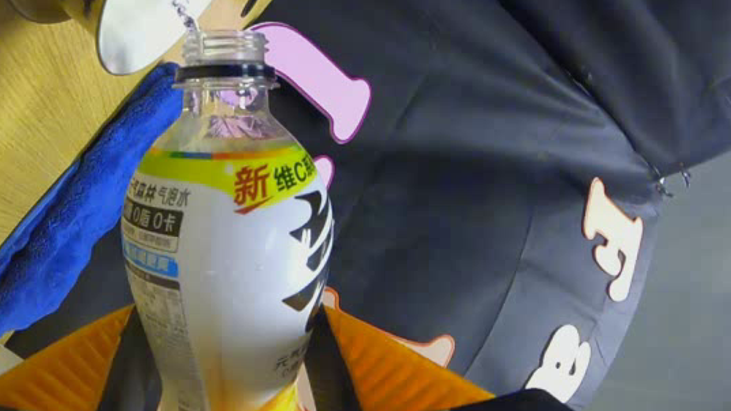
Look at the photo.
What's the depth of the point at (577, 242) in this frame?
95.9 cm
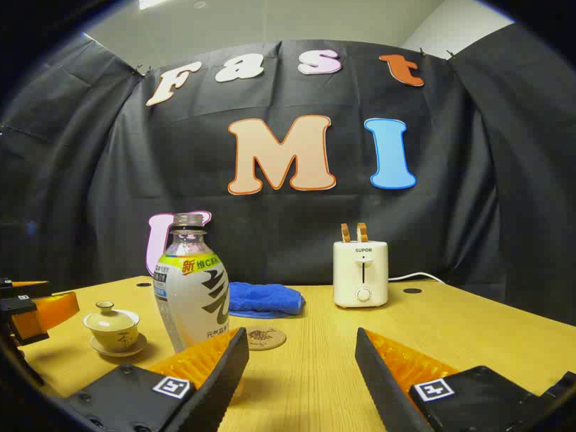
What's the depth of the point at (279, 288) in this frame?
47.3 cm
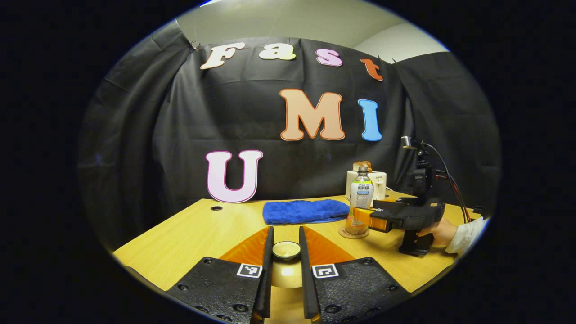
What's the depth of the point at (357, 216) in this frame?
26.1 cm
